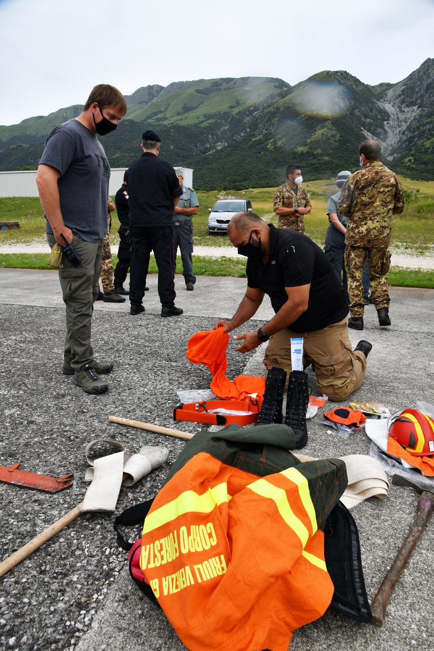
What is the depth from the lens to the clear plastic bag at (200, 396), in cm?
335.0
